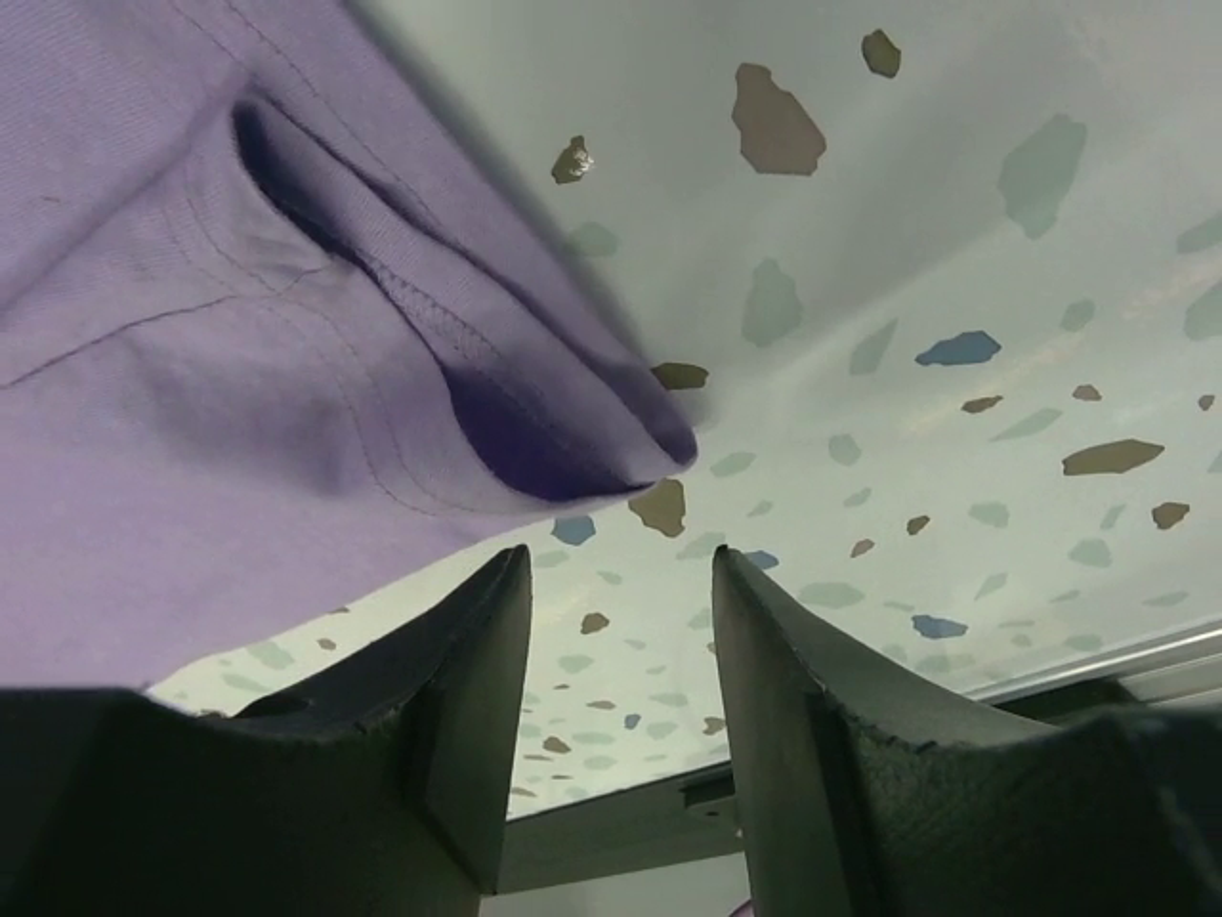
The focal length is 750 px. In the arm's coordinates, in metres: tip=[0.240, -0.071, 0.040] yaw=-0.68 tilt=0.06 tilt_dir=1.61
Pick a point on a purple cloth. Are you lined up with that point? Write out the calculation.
Purple cloth: at (302, 367)
Spot straight below the gripper: (625, 446)
Offset right in the image ~ -0.066 m
Offset up in the image ~ 0.024 m
Image right, in the arm's axes = (cos(yaw), sin(yaw)) = (cos(-0.68), sin(-0.68)) = (0.778, -0.629)
Image up, in the arm's axes = (-sin(yaw), cos(yaw)) = (0.629, 0.778)
Move = offset right * image right + offset up * image up = -0.066 * (0.778, -0.629) + 0.024 * (0.629, 0.778) = (-0.036, 0.060) m
Target = tip + move = (0.240, -0.071) + (-0.036, 0.060) = (0.204, -0.011) m
Length of the move = sqrt((-0.036)**2 + 0.060**2) = 0.070 m
Lined up (within 0.02 m)? 0.070 >= 0.02, so no
